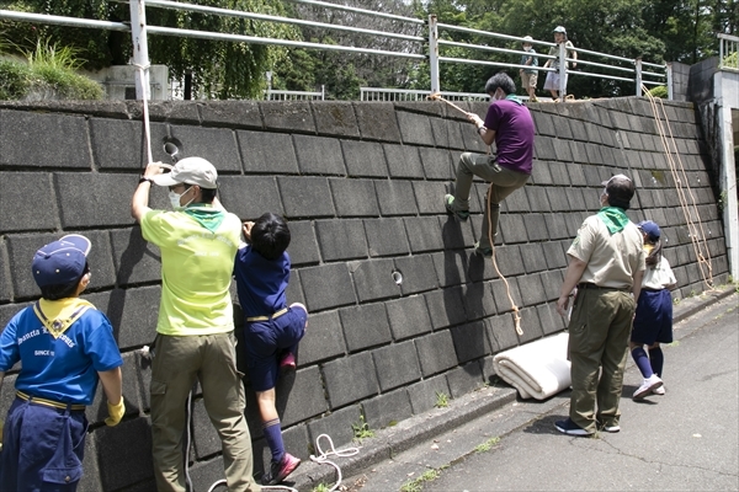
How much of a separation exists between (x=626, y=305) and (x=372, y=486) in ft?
8.80

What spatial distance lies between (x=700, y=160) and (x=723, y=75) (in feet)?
5.96

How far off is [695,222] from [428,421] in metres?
9.46

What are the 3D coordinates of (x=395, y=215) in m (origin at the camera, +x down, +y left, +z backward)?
(-0.28, -0.25, -6.37)

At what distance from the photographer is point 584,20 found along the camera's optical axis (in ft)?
104

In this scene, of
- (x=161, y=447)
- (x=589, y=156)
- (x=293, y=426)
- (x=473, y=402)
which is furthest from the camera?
(x=589, y=156)

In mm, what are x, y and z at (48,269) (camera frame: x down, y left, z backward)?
(115, 1531, -3240)

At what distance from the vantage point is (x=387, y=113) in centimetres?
662

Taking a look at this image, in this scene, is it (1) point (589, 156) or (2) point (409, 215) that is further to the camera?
(1) point (589, 156)

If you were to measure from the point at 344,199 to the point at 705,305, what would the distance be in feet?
26.9

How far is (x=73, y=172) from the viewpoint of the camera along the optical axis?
13.2 ft

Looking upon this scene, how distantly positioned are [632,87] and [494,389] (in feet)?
75.1

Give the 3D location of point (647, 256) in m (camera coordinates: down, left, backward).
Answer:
(0.11, -2.86, -7.00)

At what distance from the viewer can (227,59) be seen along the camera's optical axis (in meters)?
11.8

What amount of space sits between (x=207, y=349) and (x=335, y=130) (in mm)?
2669

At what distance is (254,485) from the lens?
4.12m

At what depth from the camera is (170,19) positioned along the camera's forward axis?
11258 millimetres

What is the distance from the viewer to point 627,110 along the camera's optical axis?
40.4 feet

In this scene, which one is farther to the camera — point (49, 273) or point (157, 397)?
point (157, 397)

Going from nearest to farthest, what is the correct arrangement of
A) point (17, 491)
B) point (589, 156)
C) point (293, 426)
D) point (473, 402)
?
1. point (17, 491)
2. point (293, 426)
3. point (473, 402)
4. point (589, 156)

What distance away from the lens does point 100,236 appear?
13.4 ft

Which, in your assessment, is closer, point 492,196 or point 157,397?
point 157,397

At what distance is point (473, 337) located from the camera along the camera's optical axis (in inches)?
273
